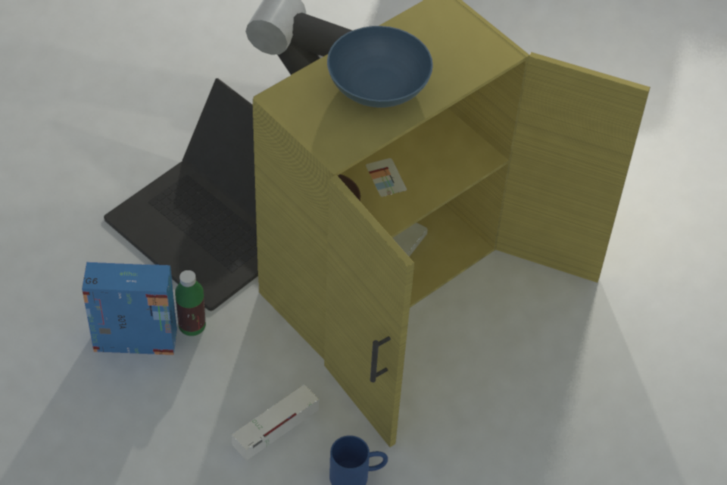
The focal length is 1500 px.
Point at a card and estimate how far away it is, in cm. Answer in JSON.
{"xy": [385, 177], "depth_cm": 289.7}
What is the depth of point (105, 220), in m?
3.171
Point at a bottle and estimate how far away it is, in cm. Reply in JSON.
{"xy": [190, 305], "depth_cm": 292.2}
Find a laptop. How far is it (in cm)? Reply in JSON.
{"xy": [203, 204], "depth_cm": 320.0}
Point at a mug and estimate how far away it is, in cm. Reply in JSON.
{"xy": [352, 461], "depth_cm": 283.8}
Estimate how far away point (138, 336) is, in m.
2.928
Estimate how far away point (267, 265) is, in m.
2.965
